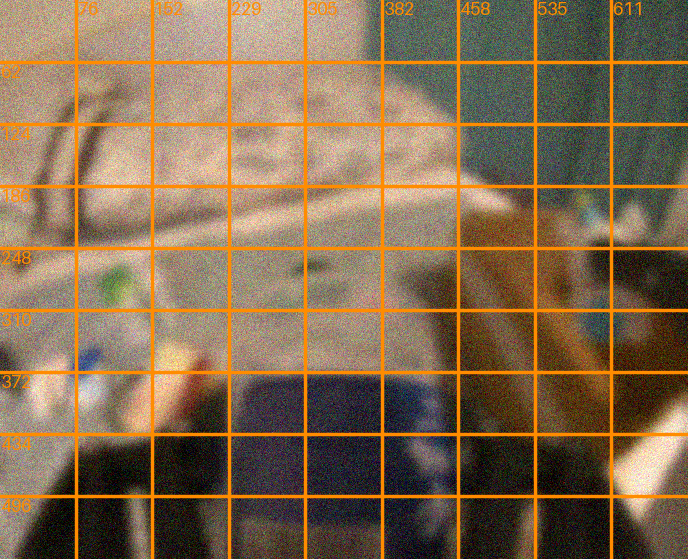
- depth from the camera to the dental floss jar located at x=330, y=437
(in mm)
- The picture puts the dental floss jar located at x=330, y=437 at a depth of 64 millimetres.
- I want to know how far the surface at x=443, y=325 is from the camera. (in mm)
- The z-distance from the camera to the surface at x=443, y=325 is 389 millimetres.
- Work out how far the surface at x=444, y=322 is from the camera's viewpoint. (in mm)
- The surface at x=444, y=322 sits 394 millimetres from the camera.
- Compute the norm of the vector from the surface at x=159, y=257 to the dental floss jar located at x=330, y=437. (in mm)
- Straight-line distance, the surface at x=159, y=257 to the dental floss jar located at x=330, y=437: 531 millimetres.
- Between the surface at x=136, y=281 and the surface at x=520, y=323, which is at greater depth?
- Of the surface at x=136, y=281 and the surface at x=520, y=323, the more distant from the viewpoint is the surface at x=136, y=281.
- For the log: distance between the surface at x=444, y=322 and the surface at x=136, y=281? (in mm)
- The vector from the surface at x=444, y=322 to the surface at x=136, y=281 has a length of 391 millimetres.
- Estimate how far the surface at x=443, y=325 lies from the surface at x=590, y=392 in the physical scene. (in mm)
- The direct distance between the surface at x=590, y=392 and the surface at x=443, y=325 works out to 241 millimetres.
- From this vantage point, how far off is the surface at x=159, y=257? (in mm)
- The depth at the surface at x=159, y=257 is 484 millimetres.
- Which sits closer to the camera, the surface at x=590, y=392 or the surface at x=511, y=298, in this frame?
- Comparing the surface at x=590, y=392 with the surface at x=511, y=298, the nearer to the camera is the surface at x=590, y=392.
